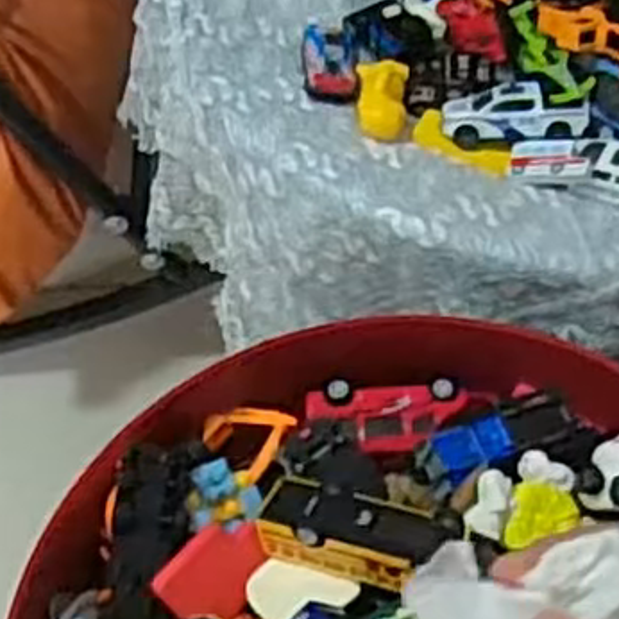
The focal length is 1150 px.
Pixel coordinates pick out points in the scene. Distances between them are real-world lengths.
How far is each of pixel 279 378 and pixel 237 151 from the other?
178 mm

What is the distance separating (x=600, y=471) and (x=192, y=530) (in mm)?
171

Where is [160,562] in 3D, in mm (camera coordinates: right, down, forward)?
(-60, 102, 468)

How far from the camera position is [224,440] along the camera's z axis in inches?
21.05

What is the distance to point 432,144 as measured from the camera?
65.8cm

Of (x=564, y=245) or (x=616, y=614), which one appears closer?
(x=616, y=614)

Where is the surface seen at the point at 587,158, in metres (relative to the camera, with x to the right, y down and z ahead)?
(0.155, -0.084, 0.634)

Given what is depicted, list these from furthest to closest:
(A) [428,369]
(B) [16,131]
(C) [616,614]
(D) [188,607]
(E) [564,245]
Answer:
1. (B) [16,131]
2. (E) [564,245]
3. (A) [428,369]
4. (D) [188,607]
5. (C) [616,614]

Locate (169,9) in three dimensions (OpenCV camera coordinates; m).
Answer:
(-0.088, -0.189, 0.728)

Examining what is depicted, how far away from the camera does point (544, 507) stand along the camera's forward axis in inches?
18.59

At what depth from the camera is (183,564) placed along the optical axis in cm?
46.6

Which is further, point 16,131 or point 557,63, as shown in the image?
point 16,131

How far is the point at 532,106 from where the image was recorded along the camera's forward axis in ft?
2.11

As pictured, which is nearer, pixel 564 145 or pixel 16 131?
pixel 564 145

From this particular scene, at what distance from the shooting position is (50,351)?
1.30 metres

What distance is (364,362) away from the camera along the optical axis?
0.55m

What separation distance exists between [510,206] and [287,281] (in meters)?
0.14

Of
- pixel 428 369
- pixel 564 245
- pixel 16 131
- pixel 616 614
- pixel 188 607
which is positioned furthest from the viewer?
pixel 16 131

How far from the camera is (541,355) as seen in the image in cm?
54.3

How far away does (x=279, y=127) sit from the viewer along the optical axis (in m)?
0.66

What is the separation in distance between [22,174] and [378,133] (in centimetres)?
45.6

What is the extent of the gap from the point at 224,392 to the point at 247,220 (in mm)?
179

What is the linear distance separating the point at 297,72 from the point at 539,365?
0.837 feet
